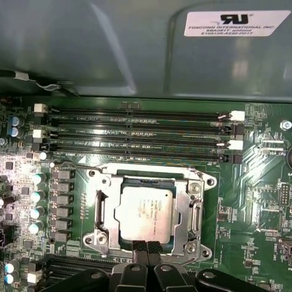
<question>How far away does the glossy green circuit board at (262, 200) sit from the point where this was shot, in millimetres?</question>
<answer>188</answer>
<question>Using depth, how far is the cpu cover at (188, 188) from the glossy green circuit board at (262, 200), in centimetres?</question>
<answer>5.6</answer>
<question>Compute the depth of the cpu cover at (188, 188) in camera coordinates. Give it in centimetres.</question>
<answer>18.5</answer>
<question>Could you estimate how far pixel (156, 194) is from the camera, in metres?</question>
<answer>0.184</answer>
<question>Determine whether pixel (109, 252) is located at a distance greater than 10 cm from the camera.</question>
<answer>yep</answer>
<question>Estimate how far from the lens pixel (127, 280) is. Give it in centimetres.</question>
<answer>9.2</answer>
